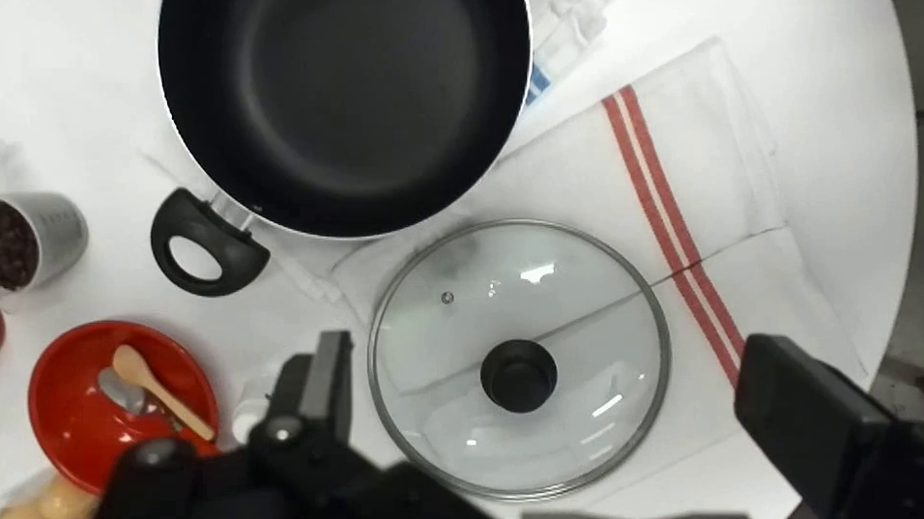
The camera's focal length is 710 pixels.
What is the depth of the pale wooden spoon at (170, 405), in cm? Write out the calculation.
Real size ≈ 10.6 cm
Edge pixels: (115, 351), (204, 439)
Size in the image = √((204 − 115)² + (439 − 351)²) = 125 px
Depth = focal length × real size ÷ size in the image = 710 × 10.6 ÷ 125 = 60.2 cm
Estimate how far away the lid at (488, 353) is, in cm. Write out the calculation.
Real size ≈ 24.8 cm
Edge pixels: (372, 330), (664, 388)
Size in the image = √((664 − 372)² + (388 − 330)²) = 298 px
Depth = focal length × real size ÷ size in the image = 710 × 24.8 ÷ 298 = 59.1 cm
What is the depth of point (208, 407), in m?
0.604
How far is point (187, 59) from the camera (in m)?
0.516
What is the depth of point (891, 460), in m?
0.105
